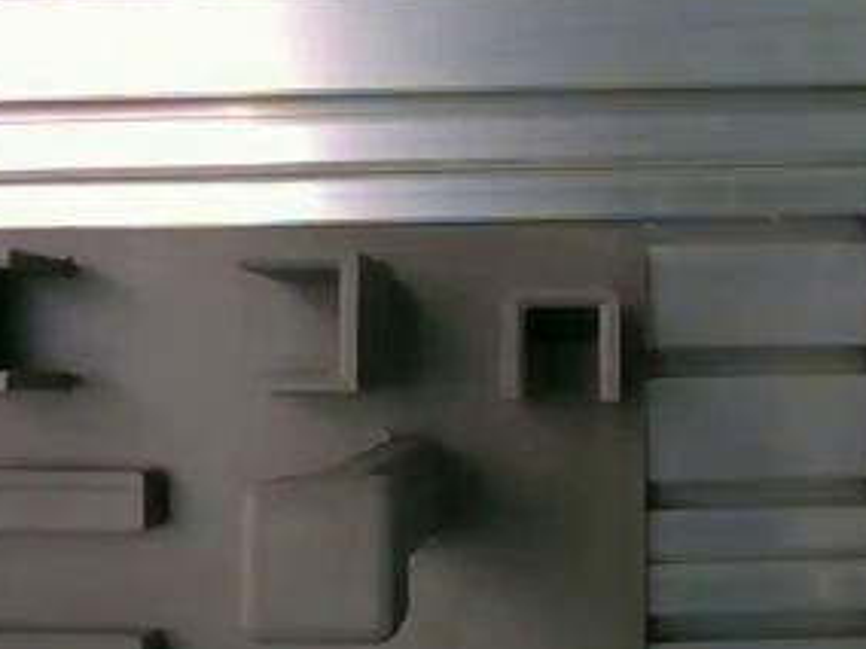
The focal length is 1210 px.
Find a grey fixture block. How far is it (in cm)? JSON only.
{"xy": [330, 534], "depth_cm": 21.9}
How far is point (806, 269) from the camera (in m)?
0.365
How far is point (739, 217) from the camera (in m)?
0.366
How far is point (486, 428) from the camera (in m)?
0.359
